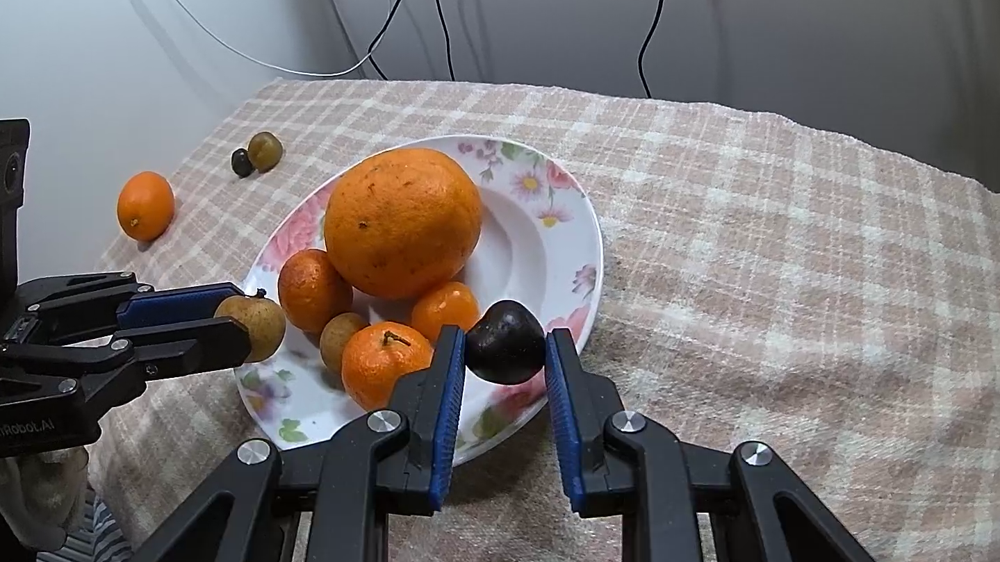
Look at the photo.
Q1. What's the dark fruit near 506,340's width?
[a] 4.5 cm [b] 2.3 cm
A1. [b] 2.3 cm

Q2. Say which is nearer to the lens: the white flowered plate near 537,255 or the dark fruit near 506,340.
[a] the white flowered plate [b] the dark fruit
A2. [b] the dark fruit

